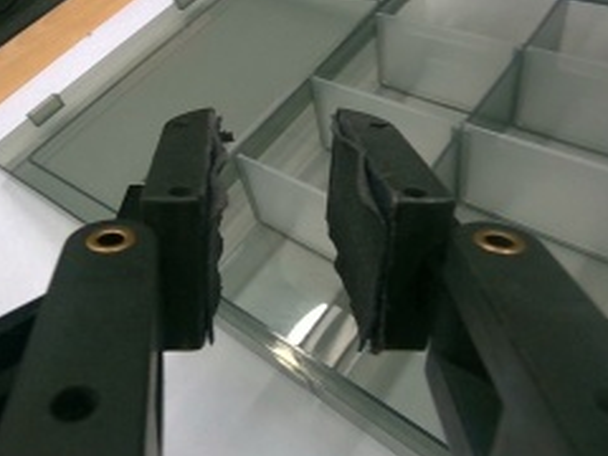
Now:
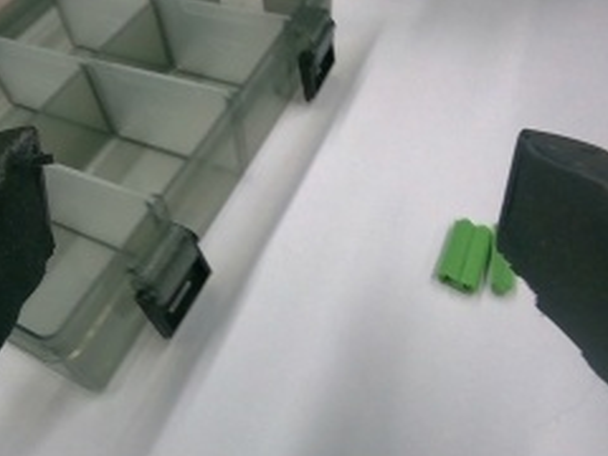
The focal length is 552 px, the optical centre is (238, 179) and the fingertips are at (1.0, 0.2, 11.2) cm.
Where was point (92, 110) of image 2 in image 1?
[447, 177]
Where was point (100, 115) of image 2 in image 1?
[452, 182]
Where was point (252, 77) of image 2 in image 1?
out of view
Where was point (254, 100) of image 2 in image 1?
out of view
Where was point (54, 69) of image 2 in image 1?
[420, 131]
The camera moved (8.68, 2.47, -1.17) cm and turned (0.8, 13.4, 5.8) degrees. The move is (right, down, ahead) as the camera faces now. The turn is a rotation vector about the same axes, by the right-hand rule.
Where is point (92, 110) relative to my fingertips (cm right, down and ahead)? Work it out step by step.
Same point in image 1: (447, 177)
Lens distortion: small
Corrected for the turn = (447, 177) rotated by (-0.8, -13.4, -5.8) degrees = (308, 171)
Disparity in x = 308 - 92 = 216 px
Pixels from centre = 308 - 238 = 70 px
Depth = (focal length · move right - pixels from centre · move ahead) / disparity = (552 · 8.68 - 70 · (-1.17)) / 216 = (4791.36 - (-81.9)) / 216 = 4873.26 / 216 = 22.6 cm
Right of the camera = (x - centre x) · depth / focal length = (92 - 238) · 22.6 / 552 = -6.0 cm
Down from the camera = (y - centre y) · depth / focal length = (110 - 179) · 22.6 / 552 = -2.8 cm
Offset = (right, down, depth) - fingertips = (-6.0, -2.8, 22.6) - (1.0, 0.2, 11.2) = (-7.0, -3.0, 11.4) cm
Is that point where the fingertips would close? no
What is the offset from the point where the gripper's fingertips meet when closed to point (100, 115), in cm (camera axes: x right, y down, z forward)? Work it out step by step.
Same point in image 1: (452, 182)
Lens distortion: small
Corrected for the turn = (452, 182) rotated by (-0.8, -13.4, -5.8) degrees = (313, 175)
Disparity in x = 313 - 100 = 213 px
Pixels from centre = 313 - 238 = 75 px
Depth = (focal length · move right - pixels from centre · move ahead) / disparity = (552 · 8.68 - 75 · (-1.17)) / 213 = (4791.36 - (-87.75)) / 213 = 4879.11 / 213 = 22.9 cm
Right of the camera = (x - centre x) · depth / focal length = (100 - 238) · 22.9 / 552 = -5.7 cm
Down from the camera = (y - centre y) · depth / focal length = (115 - 179) · 22.9 / 552 = -2.7 cm
Offset = (right, down, depth) - fingertips = (-5.7, -2.7, 22.9) - (1.0, 0.2, 11.2) = (-6.7, -2.9, 11.7) cm
Is that point where the fingertips would close? no
